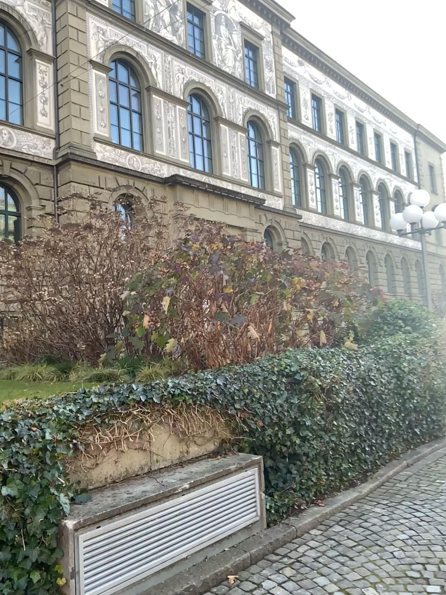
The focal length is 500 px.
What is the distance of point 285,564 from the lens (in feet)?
10.9

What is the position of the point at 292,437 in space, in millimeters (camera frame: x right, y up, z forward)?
(627, -1294, 4395)

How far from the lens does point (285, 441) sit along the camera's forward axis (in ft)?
14.4

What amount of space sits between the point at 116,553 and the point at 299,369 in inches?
99.3

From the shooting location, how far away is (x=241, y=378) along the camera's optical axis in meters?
4.32

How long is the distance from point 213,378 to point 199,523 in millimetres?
1152

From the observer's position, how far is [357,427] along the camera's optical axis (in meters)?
4.96

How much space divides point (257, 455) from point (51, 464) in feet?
6.47

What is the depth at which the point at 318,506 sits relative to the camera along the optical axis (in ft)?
13.9

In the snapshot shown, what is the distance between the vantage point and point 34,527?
2566mm

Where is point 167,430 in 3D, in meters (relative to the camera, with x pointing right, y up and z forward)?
(-0.41, -1.04, 3.72)

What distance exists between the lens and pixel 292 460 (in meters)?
4.47

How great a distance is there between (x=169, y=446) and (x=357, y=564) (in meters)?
1.52

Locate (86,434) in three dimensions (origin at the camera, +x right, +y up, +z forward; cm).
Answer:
(-87, -92, 316)

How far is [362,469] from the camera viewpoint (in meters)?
4.93

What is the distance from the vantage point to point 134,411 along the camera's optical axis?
11.4 feet
